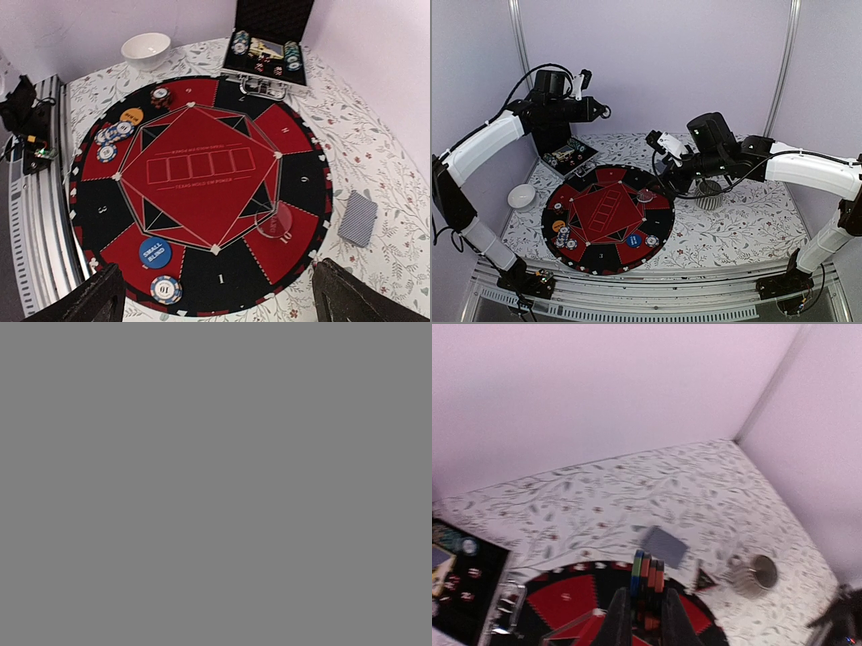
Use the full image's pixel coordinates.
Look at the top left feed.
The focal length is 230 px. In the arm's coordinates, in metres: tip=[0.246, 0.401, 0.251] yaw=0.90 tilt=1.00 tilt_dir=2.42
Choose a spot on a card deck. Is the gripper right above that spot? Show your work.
Card deck: pixel (357, 218)
Going straight down, the gripper lands at: (208, 283)
Offset right in the image ≈ 0.252 m
Offset up in the image ≈ 0.078 m
Image right, in the arm's axes = (cos(yaw), sin(yaw)) = (cos(0.90), sin(0.90)) = (0.622, 0.783)
Image up, in the arm's axes = (-sin(yaw), cos(yaw)) = (-0.783, 0.622)
Move = offset right × image right + offset up × image up = 0.252 × (0.622, 0.783) + 0.078 × (-0.783, 0.622) = (0.096, 0.246) m
Target = tip + move = (0.246, 0.401) + (0.096, 0.246) = (0.342, 0.647) m
Distance to move = √(0.096² + 0.246²) = 0.264 m
Lined up (within 0.02 m)? 0.264 ≥ 0.02, so no
